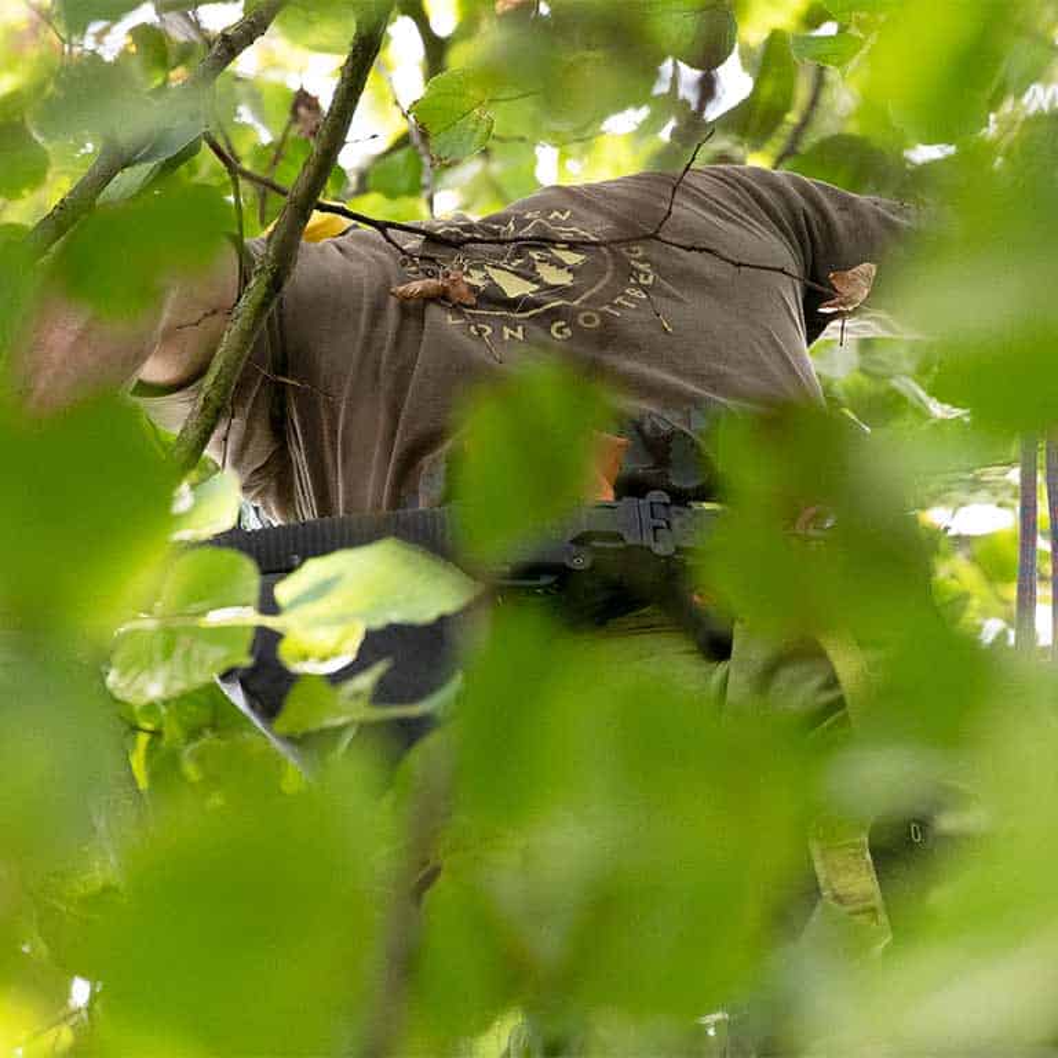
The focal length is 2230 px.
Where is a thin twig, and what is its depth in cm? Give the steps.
Position in the image: (532, 241)
Opposite edges: (239, 171), (830, 287)
Span in the image = √((830 − 239)² + (287 − 171)²) = 602 px
Actual span ≈ 39.2 cm
Distance from the camera = focal length × actual span / span in the image = 2230 × 39.2 / 602 = 145.2 cm
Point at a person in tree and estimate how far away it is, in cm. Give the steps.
Position in the image: (510, 296)
Opposite edges: (35, 407), (909, 227)
Span in the image = √((909 − 35)² + (407 − 227)²) = 892 px
Actual span ≈ 70.4 cm
Distance from the camera = focal length × actual span / span in the image = 2230 × 70.4 / 892 = 176.0 cm
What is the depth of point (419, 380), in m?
1.698
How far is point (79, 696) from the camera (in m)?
0.814
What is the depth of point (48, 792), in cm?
80.9
